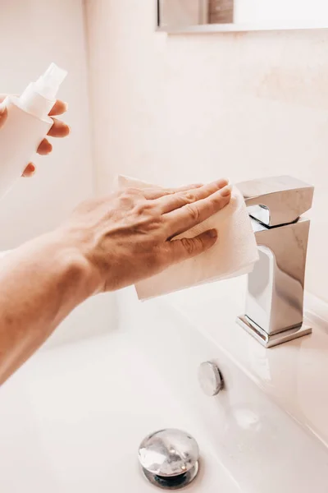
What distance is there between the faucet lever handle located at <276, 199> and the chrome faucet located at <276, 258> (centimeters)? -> About 7.0 cm, straight-line.
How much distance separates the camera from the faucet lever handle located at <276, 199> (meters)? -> Somewhere near 0.733 m.
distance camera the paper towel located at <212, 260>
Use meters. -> Close to 0.724 m.
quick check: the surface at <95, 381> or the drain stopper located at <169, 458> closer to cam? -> Pretty sure it's the drain stopper located at <169, 458>.
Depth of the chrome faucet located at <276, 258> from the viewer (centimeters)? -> Around 77.4 cm.
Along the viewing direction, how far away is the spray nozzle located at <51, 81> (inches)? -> 27.9 in, roughly.
